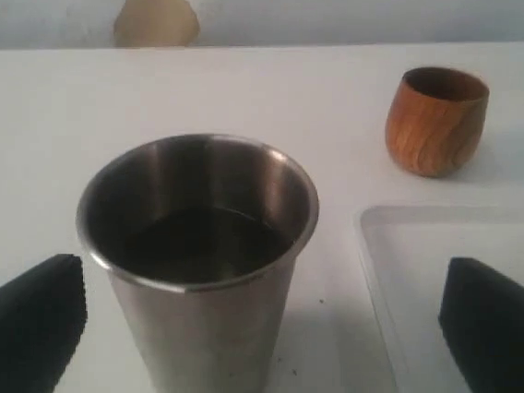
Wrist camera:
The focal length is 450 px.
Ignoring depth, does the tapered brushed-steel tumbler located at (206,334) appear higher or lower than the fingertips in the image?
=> Lower.
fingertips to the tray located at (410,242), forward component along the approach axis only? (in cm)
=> 19.0 centimeters.
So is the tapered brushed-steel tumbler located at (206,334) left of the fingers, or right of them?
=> Left.
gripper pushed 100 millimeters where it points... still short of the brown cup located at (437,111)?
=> Yep.
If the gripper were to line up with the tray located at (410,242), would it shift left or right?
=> Right.
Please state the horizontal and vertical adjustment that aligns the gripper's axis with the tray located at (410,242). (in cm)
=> 11.1 centimeters to the right, then 10.2 centimeters down.
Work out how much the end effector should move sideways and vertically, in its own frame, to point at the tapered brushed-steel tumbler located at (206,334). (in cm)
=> 2.0 centimeters to the left, then 4.5 centimeters down.
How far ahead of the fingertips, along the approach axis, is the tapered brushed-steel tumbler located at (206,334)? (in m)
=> 0.031 meters.
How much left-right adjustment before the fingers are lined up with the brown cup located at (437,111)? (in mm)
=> 134 millimeters to the right.
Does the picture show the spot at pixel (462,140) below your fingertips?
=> Nope.
